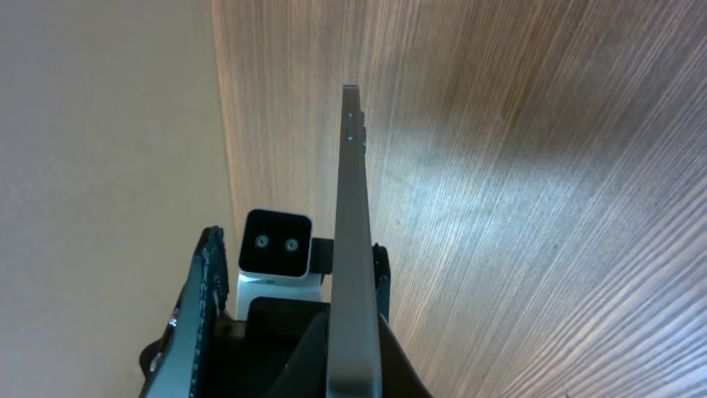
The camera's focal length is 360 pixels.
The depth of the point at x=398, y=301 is 19.2 inches.
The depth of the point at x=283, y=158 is 19.8 inches.
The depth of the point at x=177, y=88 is 18.5 inches.
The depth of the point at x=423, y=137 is 13.8 inches.
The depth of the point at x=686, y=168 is 9.4 inches.
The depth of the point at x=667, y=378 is 12.2 inches.
